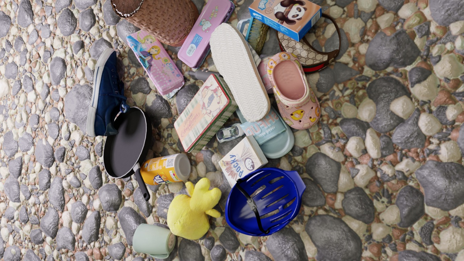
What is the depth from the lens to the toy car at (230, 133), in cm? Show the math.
Edge pixels: (216, 138), (241, 128)
Actual span across the line of sight: about 7.3 cm
Apparent span = sqrt((241 - 216)^2 + (138 - 128)^2) = 27 px
Focal length: about 330 px
Distance = focal length * actual span / apparent span = 330 * 7.3 / 27 = 89.2 cm
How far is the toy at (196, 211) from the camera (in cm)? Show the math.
Edge pixels: (200, 178), (200, 237)
Actual span across the line of sight: about 16.3 cm
Apparent span = 237 - 178 = 59 px
Distance = focal length * actual span / apparent span = 330 * 16.3 / 59 = 91.2 cm
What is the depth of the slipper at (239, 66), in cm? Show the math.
Edge pixels: (219, 25), (258, 120)
Actual span across the line of sight: about 25.4 cm
Apparent span = sqrt((258 - 219)^2 + (120 - 25)^2) = 103 px
Distance = focal length * actual span / apparent span = 330 * 25.4 / 103 = 81.4 cm
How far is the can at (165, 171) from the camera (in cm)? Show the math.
Edge pixels: (140, 172), (190, 166)
Actual span across the line of sight: about 14.7 cm
Apparent span = sqrt((190 - 140)^2 + (172 - 166)^2) = 50 px
Distance = focal length * actual span / apparent span = 330 * 14.7 / 50 = 97.0 cm
